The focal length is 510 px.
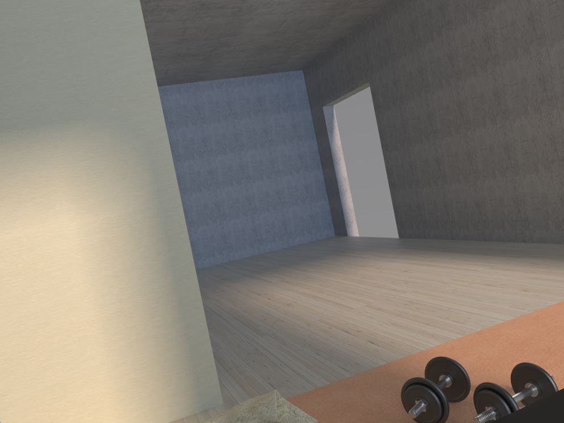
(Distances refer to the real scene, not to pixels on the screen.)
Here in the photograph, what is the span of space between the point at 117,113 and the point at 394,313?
2063 mm

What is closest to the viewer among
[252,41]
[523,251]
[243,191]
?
[523,251]

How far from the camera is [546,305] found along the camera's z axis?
2797mm

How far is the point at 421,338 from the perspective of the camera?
267 centimetres

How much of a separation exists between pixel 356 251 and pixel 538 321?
3612 mm

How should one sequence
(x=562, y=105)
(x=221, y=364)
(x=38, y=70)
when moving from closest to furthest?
(x=38, y=70)
(x=221, y=364)
(x=562, y=105)

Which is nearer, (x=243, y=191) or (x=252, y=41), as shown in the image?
(x=252, y=41)

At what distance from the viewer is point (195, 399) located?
7.49 ft

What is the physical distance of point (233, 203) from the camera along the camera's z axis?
25.5ft

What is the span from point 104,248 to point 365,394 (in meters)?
1.27

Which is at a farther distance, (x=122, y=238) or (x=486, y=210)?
(x=486, y=210)

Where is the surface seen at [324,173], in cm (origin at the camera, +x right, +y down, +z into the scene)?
(69, -63, 827)

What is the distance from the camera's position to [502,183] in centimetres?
475

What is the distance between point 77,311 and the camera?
2.13 metres

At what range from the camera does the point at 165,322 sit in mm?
2247

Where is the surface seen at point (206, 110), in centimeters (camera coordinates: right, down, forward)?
(-115, -153, 768)

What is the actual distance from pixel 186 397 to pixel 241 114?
6.07 m

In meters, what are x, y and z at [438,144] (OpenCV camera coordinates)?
(1.70, -0.73, 5.48)

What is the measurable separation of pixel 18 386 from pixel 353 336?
5.63 feet

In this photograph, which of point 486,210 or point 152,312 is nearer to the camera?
point 152,312

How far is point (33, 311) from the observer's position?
2071 millimetres

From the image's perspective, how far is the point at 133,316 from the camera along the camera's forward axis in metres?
2.20

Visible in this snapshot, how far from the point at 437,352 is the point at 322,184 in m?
5.98
